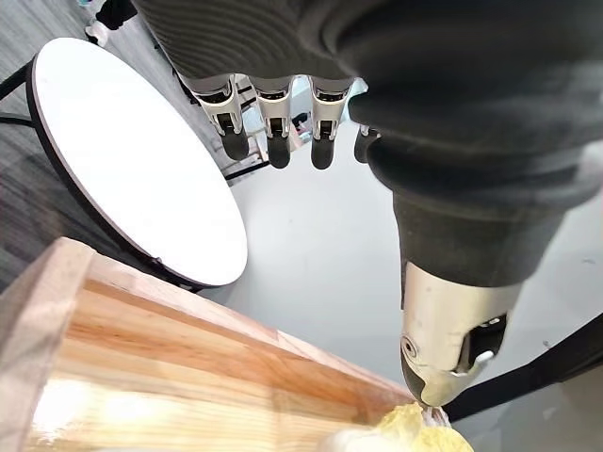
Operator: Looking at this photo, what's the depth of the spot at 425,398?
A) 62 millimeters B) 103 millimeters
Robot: B
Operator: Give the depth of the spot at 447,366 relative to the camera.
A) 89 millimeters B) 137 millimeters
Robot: A
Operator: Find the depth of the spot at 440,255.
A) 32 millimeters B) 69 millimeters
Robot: B
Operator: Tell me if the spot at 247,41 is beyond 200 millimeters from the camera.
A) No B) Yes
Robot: A
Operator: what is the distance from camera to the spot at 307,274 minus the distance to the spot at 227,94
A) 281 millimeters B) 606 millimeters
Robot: B
